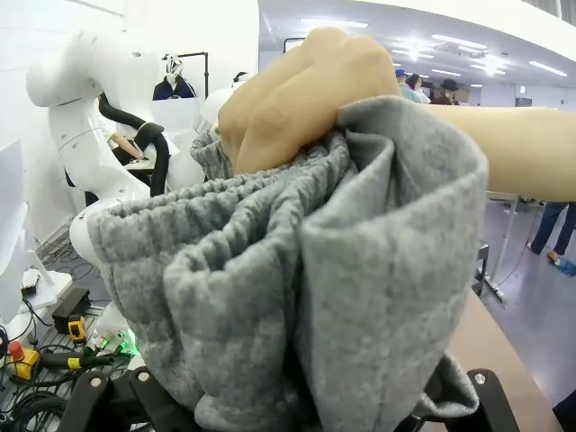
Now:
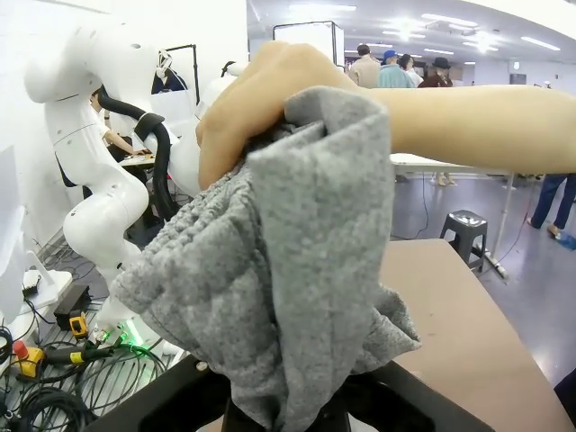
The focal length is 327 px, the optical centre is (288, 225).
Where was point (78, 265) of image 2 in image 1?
[76, 266]
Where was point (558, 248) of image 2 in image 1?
[557, 274]
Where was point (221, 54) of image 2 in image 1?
[233, 63]
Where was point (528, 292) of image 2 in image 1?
[526, 317]
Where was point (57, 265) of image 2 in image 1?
[54, 263]
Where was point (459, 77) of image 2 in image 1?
[465, 99]
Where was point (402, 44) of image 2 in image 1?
[411, 64]
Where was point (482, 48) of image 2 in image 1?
[490, 71]
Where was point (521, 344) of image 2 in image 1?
[525, 369]
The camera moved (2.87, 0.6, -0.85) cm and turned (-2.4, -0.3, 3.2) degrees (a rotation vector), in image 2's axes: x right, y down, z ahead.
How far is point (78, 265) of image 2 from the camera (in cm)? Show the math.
Same point in image 1: (76, 266)
Lens distortion: too large to triangulate
Estimated depth ≈ 248.3 cm
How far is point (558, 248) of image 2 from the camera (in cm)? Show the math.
Same point in image 1: (557, 274)
Lens distortion: too large to triangulate
Estimated depth ≈ 232.3 cm
